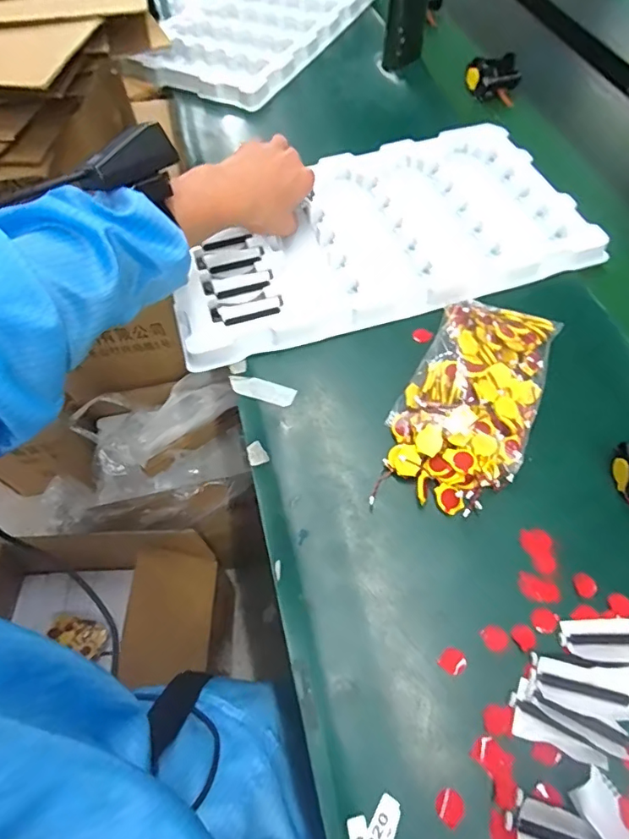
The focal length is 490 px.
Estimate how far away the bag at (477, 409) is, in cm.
41.6
